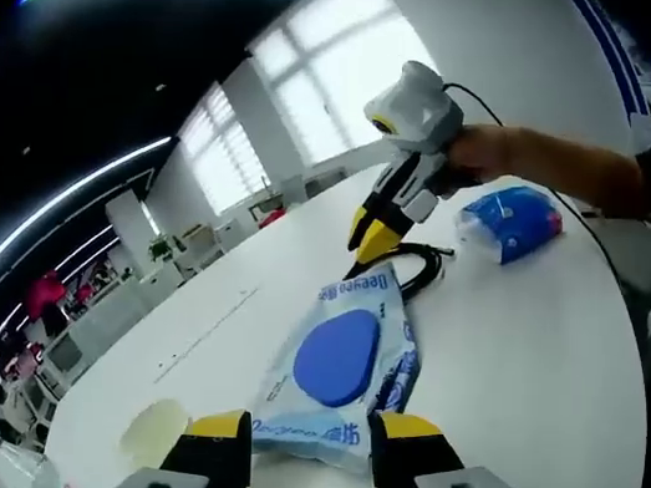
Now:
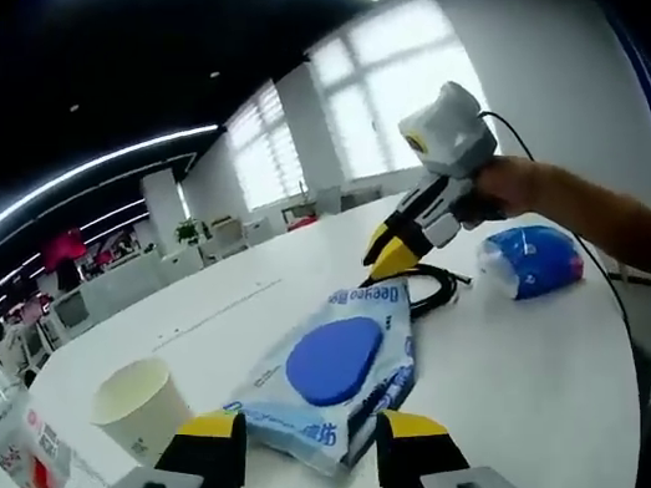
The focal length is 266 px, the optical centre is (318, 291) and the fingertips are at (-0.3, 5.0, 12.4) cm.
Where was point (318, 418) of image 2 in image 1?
[338, 420]
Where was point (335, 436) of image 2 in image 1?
[358, 434]
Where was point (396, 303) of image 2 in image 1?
[386, 289]
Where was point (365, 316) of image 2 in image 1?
[359, 308]
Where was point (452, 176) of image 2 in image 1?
[423, 152]
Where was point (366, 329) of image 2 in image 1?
[362, 321]
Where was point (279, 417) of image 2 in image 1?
[299, 427]
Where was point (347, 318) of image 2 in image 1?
[342, 313]
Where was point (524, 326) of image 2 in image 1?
[513, 290]
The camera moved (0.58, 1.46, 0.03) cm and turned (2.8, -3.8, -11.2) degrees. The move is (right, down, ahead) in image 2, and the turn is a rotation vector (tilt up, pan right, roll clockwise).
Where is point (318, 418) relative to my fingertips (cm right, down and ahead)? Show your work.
Same point in image 1: (338, 420)
Lens distortion: too large to triangulate
Depth by eye ≈ 16.5 cm
Right of the camera ≈ 0.1 cm
Down from the camera ≈ 8.5 cm
Offset = (right, down, depth) − fingertips = (0.1, 8.5, 16.5) − (-0.3, 5.0, 12.4) = (0.4, 3.5, 4.1) cm
Would the fingertips close on that exact spot? no
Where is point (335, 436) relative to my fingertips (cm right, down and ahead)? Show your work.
Same point in image 1: (358, 434)
Lens distortion: too large to triangulate
Depth by eye ≈ 14.0 cm
Right of the camera ≈ 1.0 cm
Down from the camera ≈ 8.5 cm
Offset = (right, down, depth) − fingertips = (1.0, 8.5, 14.0) − (-0.3, 5.0, 12.4) = (1.3, 3.5, 1.6) cm
Would the fingertips close on that exact spot? no
